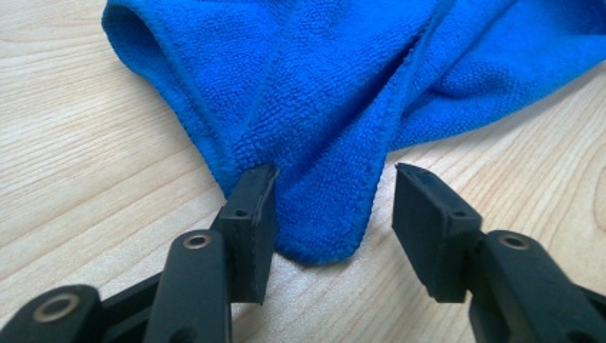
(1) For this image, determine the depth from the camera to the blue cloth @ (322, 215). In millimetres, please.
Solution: 93 mm
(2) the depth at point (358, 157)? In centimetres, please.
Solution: 9.9 cm
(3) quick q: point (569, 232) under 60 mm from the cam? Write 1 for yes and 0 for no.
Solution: 0
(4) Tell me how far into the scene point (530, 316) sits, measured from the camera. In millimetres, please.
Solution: 46 mm
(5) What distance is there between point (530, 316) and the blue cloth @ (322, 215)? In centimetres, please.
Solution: 5.6 cm
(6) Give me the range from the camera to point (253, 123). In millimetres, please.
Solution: 95 mm
